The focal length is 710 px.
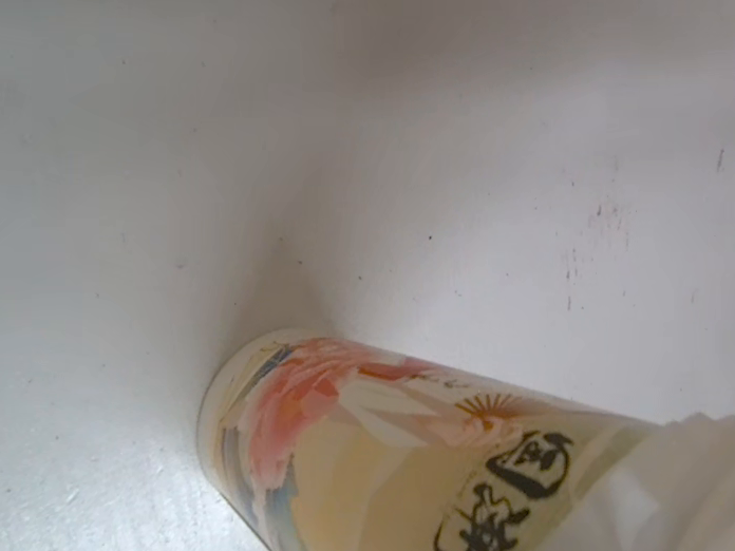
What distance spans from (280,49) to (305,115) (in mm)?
21

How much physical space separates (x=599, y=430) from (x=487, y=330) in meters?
0.176

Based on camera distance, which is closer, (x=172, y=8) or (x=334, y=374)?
(x=334, y=374)

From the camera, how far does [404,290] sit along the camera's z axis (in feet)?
0.903

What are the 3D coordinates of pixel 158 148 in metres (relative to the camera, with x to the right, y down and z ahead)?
(-0.057, -0.035, 0.221)

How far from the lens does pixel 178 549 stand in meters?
0.243

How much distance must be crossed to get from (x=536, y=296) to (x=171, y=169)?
0.550 ft

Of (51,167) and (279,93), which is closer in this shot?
(51,167)

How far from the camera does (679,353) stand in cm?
39.0

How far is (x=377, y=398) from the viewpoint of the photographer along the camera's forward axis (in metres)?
0.174

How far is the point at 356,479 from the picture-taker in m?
0.157

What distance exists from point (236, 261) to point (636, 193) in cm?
21.2

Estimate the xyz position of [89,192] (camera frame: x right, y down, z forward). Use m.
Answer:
(-0.073, -0.021, 0.212)

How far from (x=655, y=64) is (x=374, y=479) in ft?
0.905

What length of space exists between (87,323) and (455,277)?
13.4 cm

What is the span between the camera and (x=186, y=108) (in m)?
0.223

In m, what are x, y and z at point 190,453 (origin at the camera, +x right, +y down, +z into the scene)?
(-0.053, 0.053, 0.240)

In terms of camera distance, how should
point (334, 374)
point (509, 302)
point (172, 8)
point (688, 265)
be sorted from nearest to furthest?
point (334, 374)
point (172, 8)
point (509, 302)
point (688, 265)

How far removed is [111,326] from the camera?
22.1 cm

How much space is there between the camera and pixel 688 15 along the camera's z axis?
34.9cm

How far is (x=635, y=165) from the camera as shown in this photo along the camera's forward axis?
343 mm

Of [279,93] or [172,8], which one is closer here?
[172,8]

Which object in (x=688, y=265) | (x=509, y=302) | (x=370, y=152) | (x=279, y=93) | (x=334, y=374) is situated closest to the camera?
(x=334, y=374)
